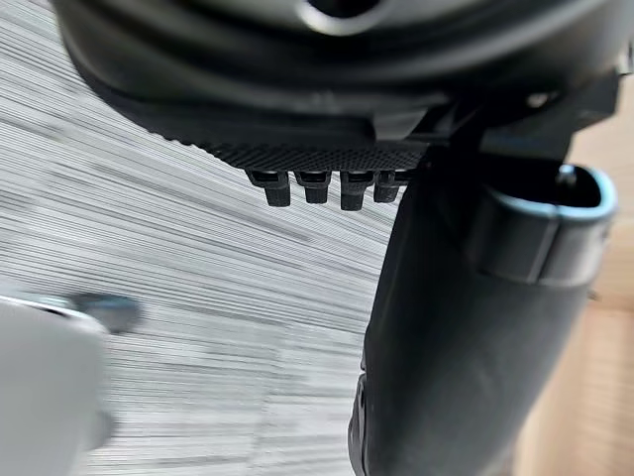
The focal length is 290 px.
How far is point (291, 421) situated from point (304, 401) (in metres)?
0.049

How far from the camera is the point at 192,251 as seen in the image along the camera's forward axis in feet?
1.801

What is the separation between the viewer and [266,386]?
618 mm

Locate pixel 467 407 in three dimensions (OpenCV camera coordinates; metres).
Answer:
(0.027, 0.030, 0.057)

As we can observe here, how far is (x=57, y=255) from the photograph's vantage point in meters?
0.453

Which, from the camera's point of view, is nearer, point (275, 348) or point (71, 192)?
point (71, 192)

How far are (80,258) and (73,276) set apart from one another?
0.029 m

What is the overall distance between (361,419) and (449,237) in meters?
0.055

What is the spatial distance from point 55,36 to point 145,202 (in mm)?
287

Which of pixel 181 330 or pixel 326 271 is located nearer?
pixel 181 330

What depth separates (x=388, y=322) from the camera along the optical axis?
0.063 m

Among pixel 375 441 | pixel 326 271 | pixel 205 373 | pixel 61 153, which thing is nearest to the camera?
pixel 375 441

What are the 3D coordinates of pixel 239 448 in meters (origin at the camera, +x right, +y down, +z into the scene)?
(-0.180, 0.390, 0.588)

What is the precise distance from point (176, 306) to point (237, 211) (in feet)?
0.687

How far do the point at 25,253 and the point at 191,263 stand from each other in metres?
0.228

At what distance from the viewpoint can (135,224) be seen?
0.503 m

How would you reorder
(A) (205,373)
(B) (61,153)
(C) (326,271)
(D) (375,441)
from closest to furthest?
(D) (375,441)
(B) (61,153)
(A) (205,373)
(C) (326,271)

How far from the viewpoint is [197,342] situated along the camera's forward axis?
551mm

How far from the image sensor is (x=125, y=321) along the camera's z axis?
0.492 metres

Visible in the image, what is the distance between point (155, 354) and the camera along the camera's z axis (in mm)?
517

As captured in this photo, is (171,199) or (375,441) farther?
(171,199)

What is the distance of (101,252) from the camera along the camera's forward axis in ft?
1.574

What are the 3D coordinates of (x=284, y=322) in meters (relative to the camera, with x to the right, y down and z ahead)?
(-0.098, 0.152, 0.640)
